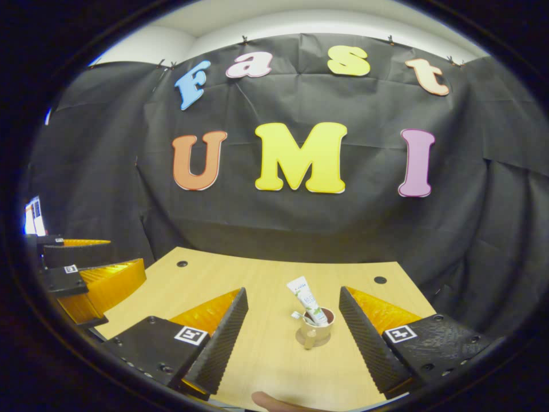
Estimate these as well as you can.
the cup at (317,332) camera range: 31.8 cm
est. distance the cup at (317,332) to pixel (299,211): 50.4 cm
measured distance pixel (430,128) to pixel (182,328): 92.2 cm
